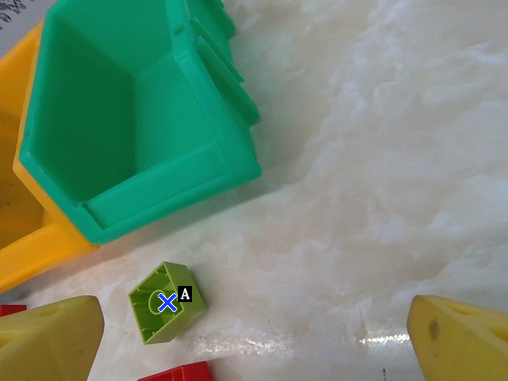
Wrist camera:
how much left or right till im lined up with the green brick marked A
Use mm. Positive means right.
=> -47
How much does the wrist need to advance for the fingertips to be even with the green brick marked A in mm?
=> 57
